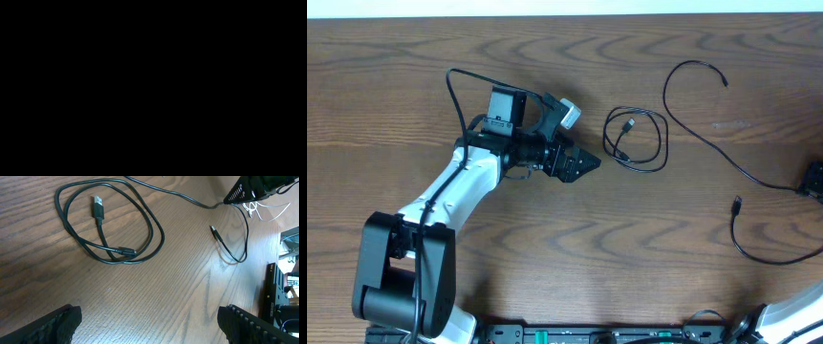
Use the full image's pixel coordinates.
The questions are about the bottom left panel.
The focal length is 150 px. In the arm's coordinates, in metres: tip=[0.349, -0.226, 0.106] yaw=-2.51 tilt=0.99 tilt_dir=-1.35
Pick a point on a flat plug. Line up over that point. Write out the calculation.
Flat plug: pixel (97, 207)
Going straight down, the gripper lands at: (100, 319)
Gap right in the picture ≈ -0.030 m
Gap up in the picture ≈ 0.148 m
Picture right, in the arm's axes = (cos(yaw), sin(yaw)) = (cos(-2.51), sin(-2.51)) = (-0.807, -0.590)
Picture up, in the arm's axes = (-sin(yaw), cos(yaw)) = (0.590, -0.807)
Move = gap right × picture right + gap up × picture up = -0.030 × (-0.807, -0.590) + 0.148 × (0.590, -0.807) = (0.112, -0.102) m
Target = tip + move = (0.349, -0.226) + (0.112, -0.102) = (0.461, -0.328) m
Distance to move = √(0.112² + (-0.102)²) = 0.151 m
Lined up already (within 0.02 m)? 0.151 ≥ 0.02, so no
